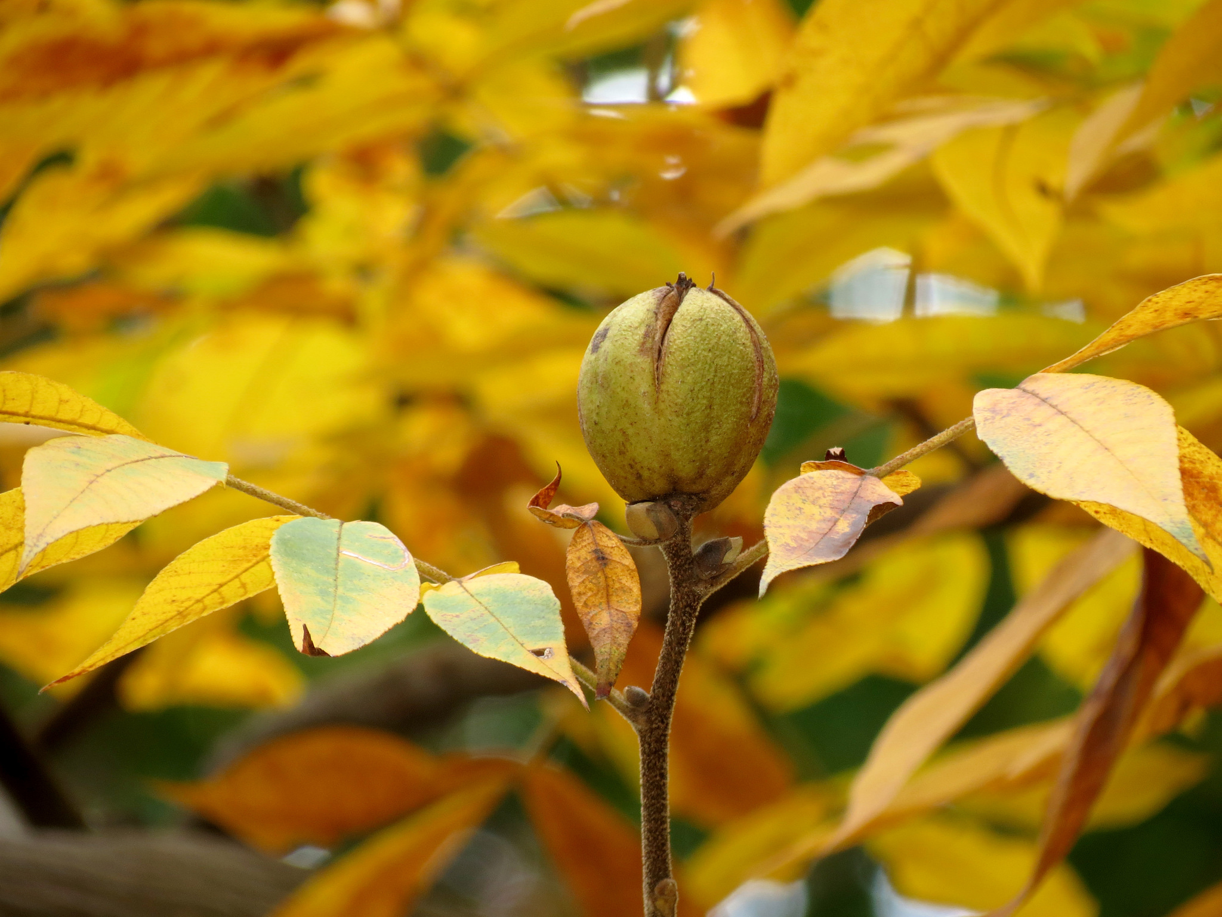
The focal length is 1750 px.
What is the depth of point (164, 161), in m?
0.51
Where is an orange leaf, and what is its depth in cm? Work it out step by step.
Position in the image: (969, 683)
Endpoints: (827, 845), (1116, 535)
Size in pixels = sqrt((1116 - 827)^2 + (845 - 535)^2) = 424 px
True size ≈ 9.4 cm
Distance from the camera = focal length * true size / size in pixels = 1750 * 9.4 / 424 = 38.8 cm
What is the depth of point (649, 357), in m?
0.28
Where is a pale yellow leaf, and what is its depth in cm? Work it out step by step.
Position in the image: (194, 587)
Endpoints: (53, 682), (295, 516)
Size in pixels = sqrt((295 - 53)^2 + (682 - 516)^2) = 293 px
True size ≈ 4.5 cm
Distance from the camera = focal length * true size / size in pixels = 1750 * 4.5 / 293 = 26.9 cm
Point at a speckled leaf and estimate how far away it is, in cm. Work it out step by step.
Position in the image: (1090, 444)
Endpoints: (978, 393), (1183, 493)
Size in pixels = sqrt((1183 - 978)^2 + (493 - 393)^2) = 228 px
True size ≈ 3.2 cm
Distance from the camera = focal length * true size / size in pixels = 1750 * 3.2 / 228 = 24.6 cm
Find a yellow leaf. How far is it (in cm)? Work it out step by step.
Position in the image: (882, 160)
Endpoints: (716, 229), (1041, 99)
Size in pixels = sqrt((1041 - 716)^2 + (229 - 99)^2) = 350 px
True size ≈ 8.7 cm
Distance from the camera = focal length * true size / size in pixels = 1750 * 8.7 / 350 = 43.5 cm
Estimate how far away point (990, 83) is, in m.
0.49
